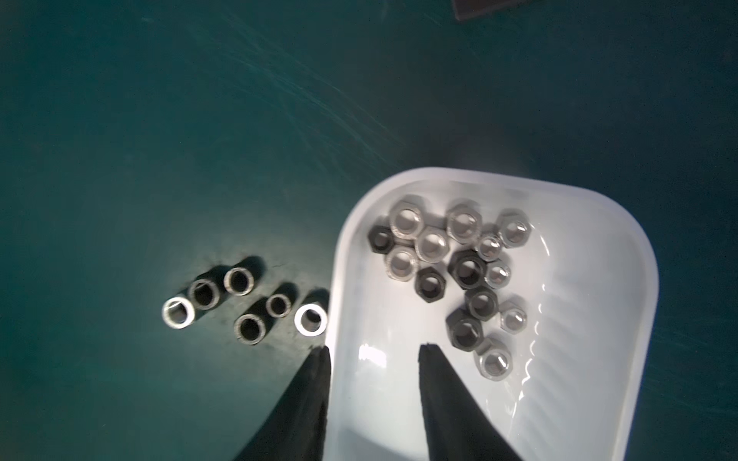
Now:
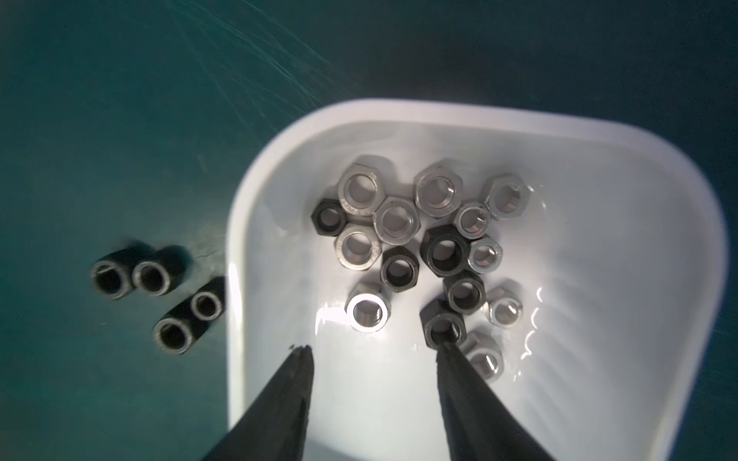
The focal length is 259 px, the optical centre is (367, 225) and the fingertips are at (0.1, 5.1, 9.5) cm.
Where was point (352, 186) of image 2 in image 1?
[400, 217]
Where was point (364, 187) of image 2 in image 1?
[406, 217]
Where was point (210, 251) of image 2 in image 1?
[282, 262]
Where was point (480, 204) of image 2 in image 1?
[494, 235]
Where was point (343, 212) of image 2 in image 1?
[392, 236]
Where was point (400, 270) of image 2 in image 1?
[430, 286]
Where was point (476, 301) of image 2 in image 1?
[491, 310]
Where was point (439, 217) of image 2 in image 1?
[464, 243]
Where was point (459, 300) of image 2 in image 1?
[477, 310]
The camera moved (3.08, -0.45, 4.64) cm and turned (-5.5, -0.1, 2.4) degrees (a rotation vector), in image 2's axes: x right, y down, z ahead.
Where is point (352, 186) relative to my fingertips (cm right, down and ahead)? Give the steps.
Match in image 1: (400, 217)
Lens distortion: small
With the camera's turn undone = (400, 217) rotated by (5.5, 0.1, -2.4) degrees = (400, 191)
Disparity in x = 400 - 352 = 48 px
Pixels from centre = 400 - 367 = 33 px
Depth = (focal length * move right - pixels from centre * move ahead) / disparity = (259 * 3.08 - 33 * 4.64) / 48 = (797.72 - 153.12) / 48 = 644.6 / 48 = 13.4 cm
Right of the camera = (x - centre x) * depth / focal length = (352 - 367) * 13.4 / 259 = -0.8 cm
Down from the camera = (y - centre y) * depth / focal length = (186 - 225) * 13.4 / 259 = -2.0 cm
Offset = (right, down, depth) - fingertips = (-0.8, -2.0, 13.4) - (0.1, 5.1, 9.5) = (-0.9, -7.1, 3.9) cm
Between the fingers? no
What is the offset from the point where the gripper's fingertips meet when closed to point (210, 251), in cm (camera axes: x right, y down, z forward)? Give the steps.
Match in image 1: (282, 262)
Lens distortion: small
With the camera's turn undone = (282, 262) rotated by (5.5, 0.1, -2.4) degrees = (284, 240)
Disparity in x = 284 - 210 = 74 px
Pixels from centre = 284 - 367 = -83 px
Depth = (focal length * move right - pixels from centre * move ahead) / disparity = (259 * 3.08 - (-83) * 4.64) / 74 = (797.72 - (-385.12)) / 74 = 1182.84 / 74 = 16.0 cm
Right of the camera = (x - centre x) * depth / focal length = (210 - 367) * 16.0 / 259 = -9.7 cm
Down from the camera = (y - centre y) * depth / focal length = (251 - 225) * 16.0 / 259 = 1.6 cm
Offset = (right, down, depth) - fingertips = (-9.7, 1.6, 16.0) - (0.1, 5.1, 9.5) = (-9.8, -3.5, 6.5) cm
Between the fingers? no
